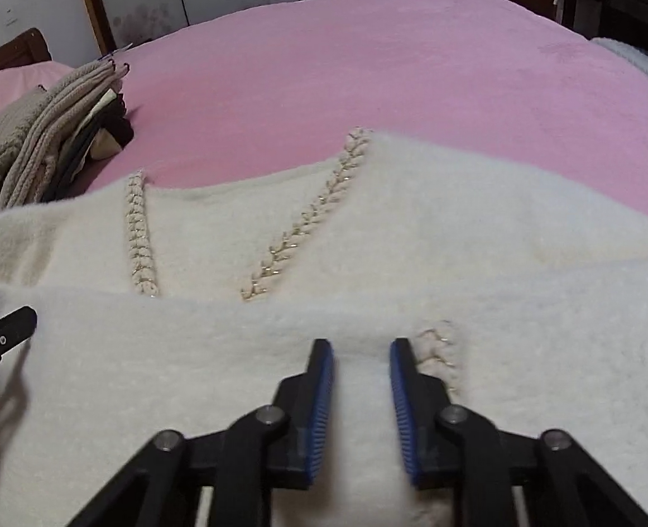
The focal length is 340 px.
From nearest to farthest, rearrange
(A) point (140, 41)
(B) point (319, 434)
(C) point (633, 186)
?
(B) point (319, 434) < (C) point (633, 186) < (A) point (140, 41)

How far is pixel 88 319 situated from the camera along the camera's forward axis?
0.497 feet

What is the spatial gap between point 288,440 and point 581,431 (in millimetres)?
95

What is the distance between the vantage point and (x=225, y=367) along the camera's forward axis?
0.125 metres

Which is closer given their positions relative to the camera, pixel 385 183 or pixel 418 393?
pixel 418 393

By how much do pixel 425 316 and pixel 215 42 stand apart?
0.779 m

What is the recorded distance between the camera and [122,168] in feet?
0.980

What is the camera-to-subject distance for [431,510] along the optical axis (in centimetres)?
8.0

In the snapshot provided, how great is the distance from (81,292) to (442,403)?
0.196 meters

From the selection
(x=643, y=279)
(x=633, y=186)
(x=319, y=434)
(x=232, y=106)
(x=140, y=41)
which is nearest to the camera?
(x=319, y=434)

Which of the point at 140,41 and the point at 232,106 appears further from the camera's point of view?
the point at 140,41

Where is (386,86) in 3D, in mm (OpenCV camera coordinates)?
(55, -165, 285)

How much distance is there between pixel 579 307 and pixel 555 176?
0.089 m

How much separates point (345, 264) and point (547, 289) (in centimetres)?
8.7

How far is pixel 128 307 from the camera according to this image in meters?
0.151

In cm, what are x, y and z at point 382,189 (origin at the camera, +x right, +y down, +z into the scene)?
(3.0, -3.9, 17.4)

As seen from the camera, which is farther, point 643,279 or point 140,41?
point 140,41

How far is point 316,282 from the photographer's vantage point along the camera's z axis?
0.150 m

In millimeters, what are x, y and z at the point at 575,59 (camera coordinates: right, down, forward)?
(316, -267, 292)

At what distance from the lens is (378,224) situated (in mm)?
161

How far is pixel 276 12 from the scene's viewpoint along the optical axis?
76.6 centimetres

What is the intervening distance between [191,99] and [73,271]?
11.39 inches

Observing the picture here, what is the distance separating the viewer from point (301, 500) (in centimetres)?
9.0
